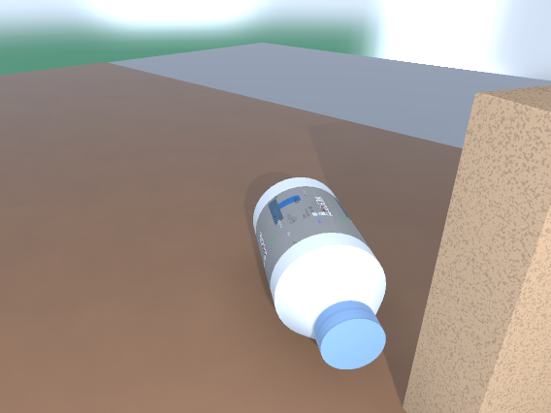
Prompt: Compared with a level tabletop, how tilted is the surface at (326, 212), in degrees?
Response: 10°

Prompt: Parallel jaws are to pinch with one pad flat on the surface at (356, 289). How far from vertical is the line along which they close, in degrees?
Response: 39°

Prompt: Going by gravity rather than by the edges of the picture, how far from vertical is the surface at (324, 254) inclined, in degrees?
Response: 54°

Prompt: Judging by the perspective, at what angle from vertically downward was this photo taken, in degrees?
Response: 64°

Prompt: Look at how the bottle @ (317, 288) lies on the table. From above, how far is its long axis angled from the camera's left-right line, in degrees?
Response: 80°

